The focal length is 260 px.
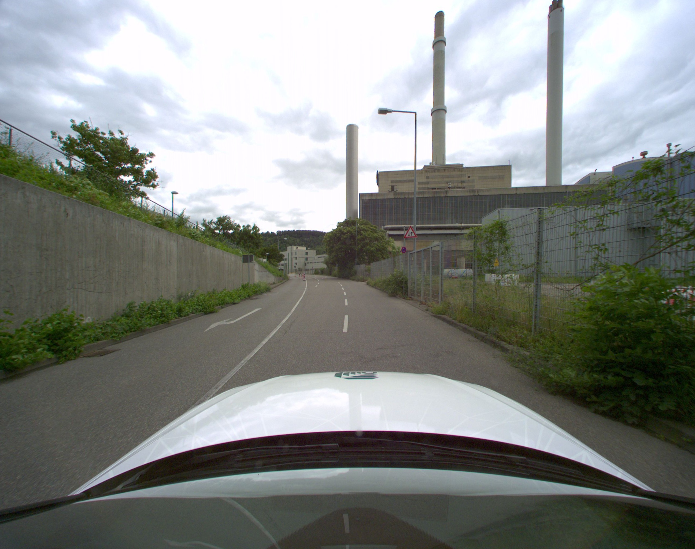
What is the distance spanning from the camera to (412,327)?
727 cm

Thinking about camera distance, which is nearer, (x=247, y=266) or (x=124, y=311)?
(x=124, y=311)

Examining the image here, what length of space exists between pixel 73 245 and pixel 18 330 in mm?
2832

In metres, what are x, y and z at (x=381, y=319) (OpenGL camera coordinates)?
(0.96, -1.52, -8.67)

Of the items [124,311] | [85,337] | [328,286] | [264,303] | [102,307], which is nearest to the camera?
[85,337]

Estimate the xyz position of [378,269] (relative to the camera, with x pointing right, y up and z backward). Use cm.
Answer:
(273, 34, -2723)

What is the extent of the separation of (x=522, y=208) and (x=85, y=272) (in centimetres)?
5348

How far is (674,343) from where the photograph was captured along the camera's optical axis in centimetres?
270

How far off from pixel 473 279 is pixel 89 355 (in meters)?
9.17

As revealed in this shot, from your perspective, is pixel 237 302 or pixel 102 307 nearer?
pixel 102 307

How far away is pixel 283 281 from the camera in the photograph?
41632mm

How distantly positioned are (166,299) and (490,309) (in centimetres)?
1101

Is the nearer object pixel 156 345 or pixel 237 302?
pixel 156 345

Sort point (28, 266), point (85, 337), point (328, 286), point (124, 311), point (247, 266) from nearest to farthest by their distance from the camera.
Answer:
point (85, 337) < point (28, 266) < point (124, 311) < point (247, 266) < point (328, 286)

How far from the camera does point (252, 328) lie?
24.7 feet

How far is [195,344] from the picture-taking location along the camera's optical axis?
593cm

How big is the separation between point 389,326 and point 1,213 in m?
8.71

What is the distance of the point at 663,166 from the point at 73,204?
11287 millimetres

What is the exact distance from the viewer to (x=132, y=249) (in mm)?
8611

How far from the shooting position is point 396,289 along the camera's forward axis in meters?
16.9

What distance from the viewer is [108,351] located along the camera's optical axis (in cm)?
553

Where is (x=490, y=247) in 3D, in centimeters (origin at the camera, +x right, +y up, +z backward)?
(345, 62, -650)

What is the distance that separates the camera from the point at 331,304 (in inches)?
500
